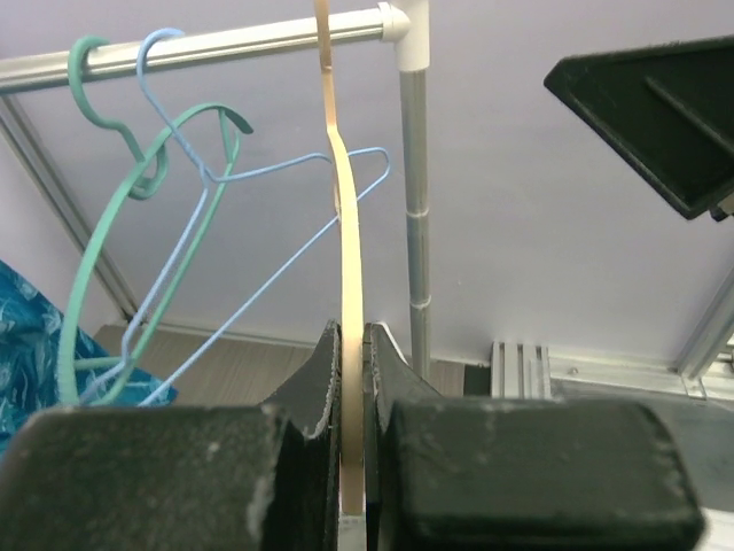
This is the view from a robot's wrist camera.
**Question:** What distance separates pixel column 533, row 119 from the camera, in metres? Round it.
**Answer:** 0.51

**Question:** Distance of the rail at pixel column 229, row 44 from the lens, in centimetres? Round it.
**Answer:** 29

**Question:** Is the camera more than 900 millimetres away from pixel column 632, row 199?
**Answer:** No.

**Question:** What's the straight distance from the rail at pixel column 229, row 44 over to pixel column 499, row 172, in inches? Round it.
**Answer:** 15

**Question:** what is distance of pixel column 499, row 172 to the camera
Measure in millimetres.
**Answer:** 561

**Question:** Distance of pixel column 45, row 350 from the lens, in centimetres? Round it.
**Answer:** 55

